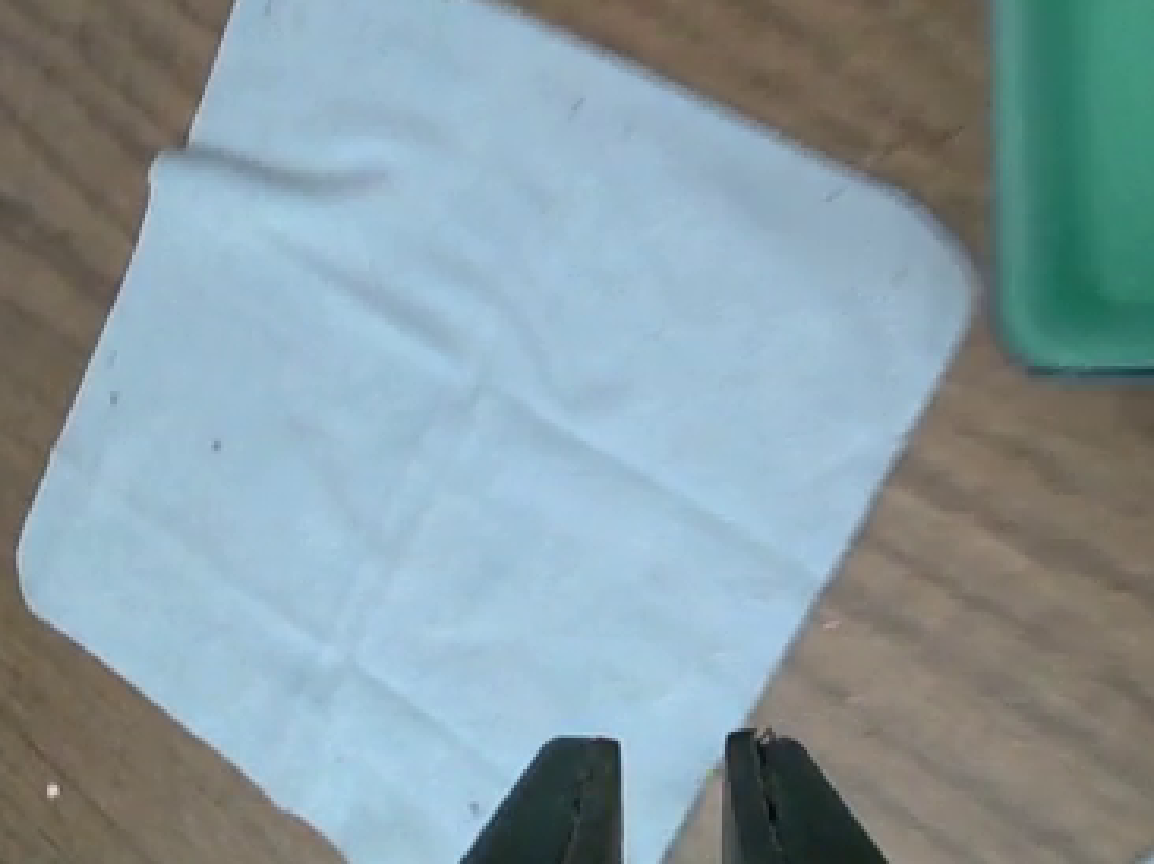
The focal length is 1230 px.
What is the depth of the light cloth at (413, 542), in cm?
21.2
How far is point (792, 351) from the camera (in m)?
0.182
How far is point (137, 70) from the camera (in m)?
0.221
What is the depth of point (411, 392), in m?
0.204
